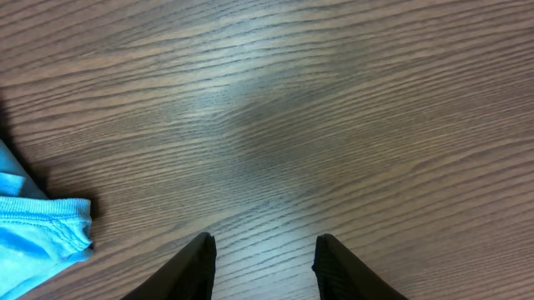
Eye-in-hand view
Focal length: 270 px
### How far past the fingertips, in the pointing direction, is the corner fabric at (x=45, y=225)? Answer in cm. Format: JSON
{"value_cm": 11.0}

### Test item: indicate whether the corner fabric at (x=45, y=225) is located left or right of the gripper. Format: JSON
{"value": "left"}

